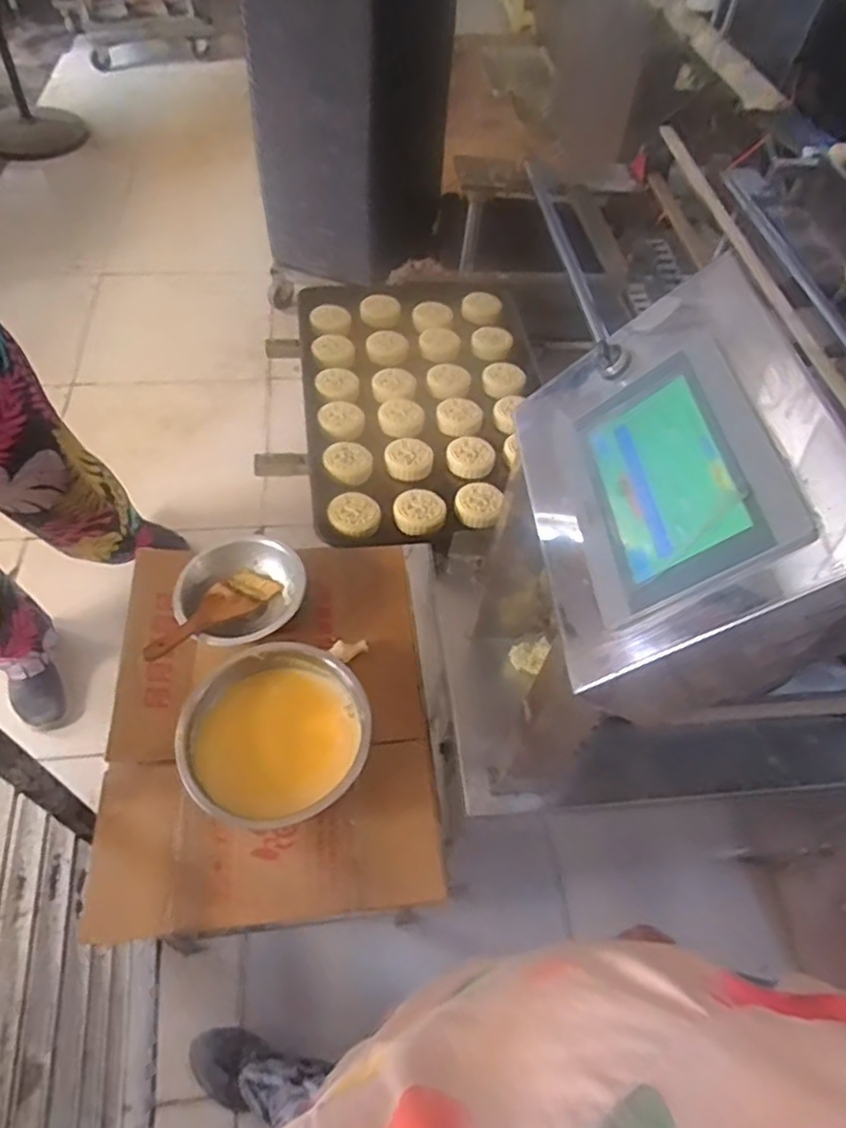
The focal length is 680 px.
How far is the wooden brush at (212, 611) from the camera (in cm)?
97.0
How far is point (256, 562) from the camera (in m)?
0.983
